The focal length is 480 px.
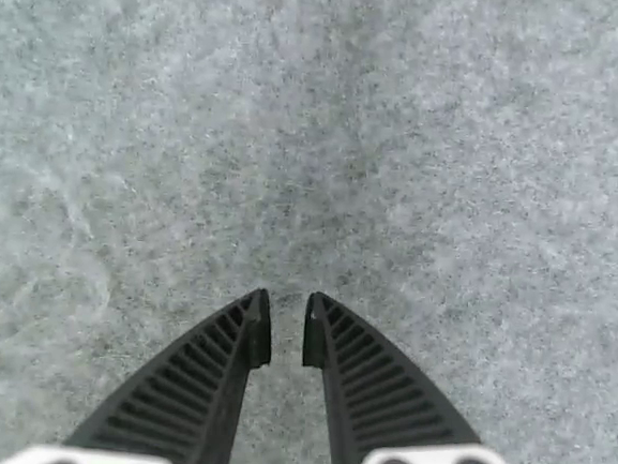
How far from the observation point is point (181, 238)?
0.180m

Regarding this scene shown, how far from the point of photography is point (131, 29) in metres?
0.194

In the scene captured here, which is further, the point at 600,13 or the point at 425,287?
the point at 600,13

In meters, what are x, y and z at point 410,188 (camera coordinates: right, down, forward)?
(0.039, -0.017, 0.185)

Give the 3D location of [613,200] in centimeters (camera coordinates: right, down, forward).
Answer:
(11.6, -1.2, 18.5)

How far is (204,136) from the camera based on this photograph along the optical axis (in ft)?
0.612

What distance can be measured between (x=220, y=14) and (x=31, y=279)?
12.5 cm

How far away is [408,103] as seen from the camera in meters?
0.191

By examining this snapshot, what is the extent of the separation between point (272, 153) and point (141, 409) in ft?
0.389

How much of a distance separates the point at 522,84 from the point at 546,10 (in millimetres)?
35

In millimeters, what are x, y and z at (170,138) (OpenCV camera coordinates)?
(-53, -36, 186)

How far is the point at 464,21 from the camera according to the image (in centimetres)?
19.7

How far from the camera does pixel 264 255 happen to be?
7.05 inches

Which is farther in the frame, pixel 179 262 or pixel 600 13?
pixel 600 13

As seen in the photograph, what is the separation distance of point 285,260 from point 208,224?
3.2 cm

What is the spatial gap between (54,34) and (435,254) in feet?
0.566

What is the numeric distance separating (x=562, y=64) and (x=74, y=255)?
8.02 inches

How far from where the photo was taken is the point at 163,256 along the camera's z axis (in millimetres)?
178

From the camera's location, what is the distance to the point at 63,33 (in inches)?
7.57

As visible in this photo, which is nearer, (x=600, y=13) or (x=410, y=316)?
(x=410, y=316)

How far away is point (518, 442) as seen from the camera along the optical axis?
0.169 meters
